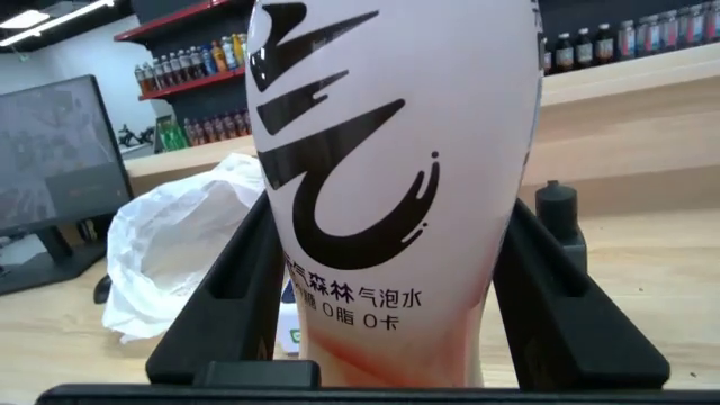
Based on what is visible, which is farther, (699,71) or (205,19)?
(205,19)

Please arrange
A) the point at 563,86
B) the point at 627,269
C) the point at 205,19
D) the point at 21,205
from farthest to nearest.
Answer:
1. the point at 205,19
2. the point at 21,205
3. the point at 563,86
4. the point at 627,269

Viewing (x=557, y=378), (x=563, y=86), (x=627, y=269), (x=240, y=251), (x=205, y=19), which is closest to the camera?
(x=557, y=378)

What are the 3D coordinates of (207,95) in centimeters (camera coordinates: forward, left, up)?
(231.1, 94.8, 68.1)

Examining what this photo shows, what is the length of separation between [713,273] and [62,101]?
108.7 cm

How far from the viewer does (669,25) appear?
1.501 m

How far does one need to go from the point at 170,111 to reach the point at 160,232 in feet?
6.966

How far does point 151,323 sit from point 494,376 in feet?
1.425

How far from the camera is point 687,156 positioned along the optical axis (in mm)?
539

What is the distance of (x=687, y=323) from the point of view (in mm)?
330

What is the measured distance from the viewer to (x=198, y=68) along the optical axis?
211.7 cm

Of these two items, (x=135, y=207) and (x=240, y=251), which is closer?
(x=240, y=251)

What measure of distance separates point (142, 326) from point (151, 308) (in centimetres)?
3.1

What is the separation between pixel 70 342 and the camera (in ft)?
1.812

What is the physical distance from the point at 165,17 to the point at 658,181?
2.292 m

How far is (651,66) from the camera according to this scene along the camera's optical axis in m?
0.487

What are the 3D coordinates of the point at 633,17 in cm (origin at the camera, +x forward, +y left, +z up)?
(167.5, -126.8, 85.3)

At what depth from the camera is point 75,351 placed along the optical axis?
527mm

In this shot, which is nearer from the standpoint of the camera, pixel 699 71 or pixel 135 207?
pixel 699 71

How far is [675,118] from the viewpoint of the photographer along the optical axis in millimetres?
520

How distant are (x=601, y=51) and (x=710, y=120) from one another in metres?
1.379

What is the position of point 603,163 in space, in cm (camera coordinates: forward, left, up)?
(57.9, -39.0, 6.2)

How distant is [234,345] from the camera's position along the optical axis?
7.0cm
